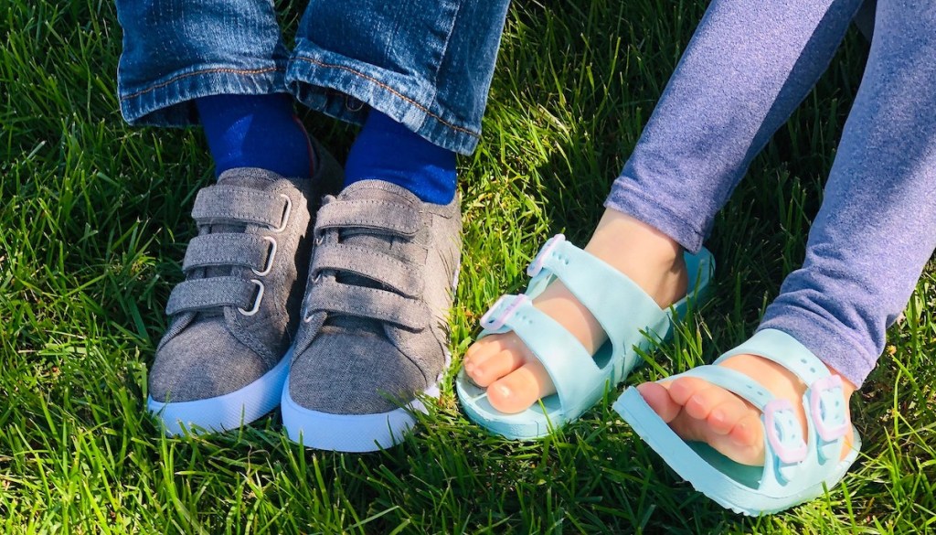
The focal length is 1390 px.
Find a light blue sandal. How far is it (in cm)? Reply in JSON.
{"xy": [568, 350], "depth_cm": 79.3}
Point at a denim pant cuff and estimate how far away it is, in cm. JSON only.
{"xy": [374, 91], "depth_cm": 82.3}
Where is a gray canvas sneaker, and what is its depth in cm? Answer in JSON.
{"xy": [237, 302], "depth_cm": 81.8}
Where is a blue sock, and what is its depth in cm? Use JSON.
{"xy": [256, 134], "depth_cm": 87.8}
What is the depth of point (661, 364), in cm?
83.1
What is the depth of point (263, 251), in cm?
83.2
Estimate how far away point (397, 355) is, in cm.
80.7
